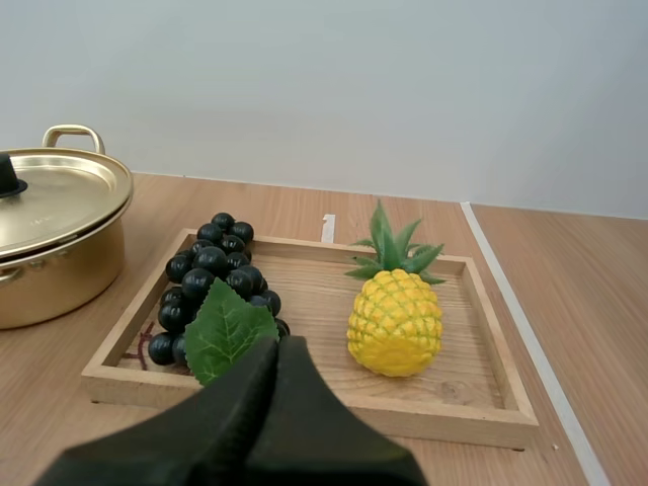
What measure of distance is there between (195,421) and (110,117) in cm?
49.0

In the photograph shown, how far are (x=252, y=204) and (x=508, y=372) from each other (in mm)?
311

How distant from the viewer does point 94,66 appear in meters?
0.423

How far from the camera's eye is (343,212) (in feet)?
1.468

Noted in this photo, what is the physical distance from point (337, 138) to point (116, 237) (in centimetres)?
26.0

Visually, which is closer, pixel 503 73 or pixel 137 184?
pixel 503 73

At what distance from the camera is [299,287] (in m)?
0.322

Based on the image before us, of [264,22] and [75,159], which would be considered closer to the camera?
[75,159]

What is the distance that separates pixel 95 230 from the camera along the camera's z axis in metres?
0.263

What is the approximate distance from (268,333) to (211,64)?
1.051ft

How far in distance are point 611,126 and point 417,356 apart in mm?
380

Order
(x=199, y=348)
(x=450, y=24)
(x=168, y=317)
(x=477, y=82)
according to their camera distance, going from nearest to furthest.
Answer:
(x=199, y=348)
(x=168, y=317)
(x=450, y=24)
(x=477, y=82)

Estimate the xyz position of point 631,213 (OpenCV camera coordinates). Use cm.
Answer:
(37.8, -4.2, 48.2)

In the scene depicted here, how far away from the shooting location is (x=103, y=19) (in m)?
0.395

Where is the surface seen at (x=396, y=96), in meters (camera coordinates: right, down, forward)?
(0.075, -0.163, 0.424)

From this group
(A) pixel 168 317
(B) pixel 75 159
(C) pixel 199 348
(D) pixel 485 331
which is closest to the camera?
(C) pixel 199 348

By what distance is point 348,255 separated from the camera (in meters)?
0.348

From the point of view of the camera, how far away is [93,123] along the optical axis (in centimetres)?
46.0

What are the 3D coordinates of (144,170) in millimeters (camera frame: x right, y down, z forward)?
(-229, -96, 491)

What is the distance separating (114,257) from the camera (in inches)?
12.10

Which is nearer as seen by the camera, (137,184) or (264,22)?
(264,22)

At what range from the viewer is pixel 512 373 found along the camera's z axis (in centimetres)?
24.7

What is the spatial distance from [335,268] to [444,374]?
0.128m
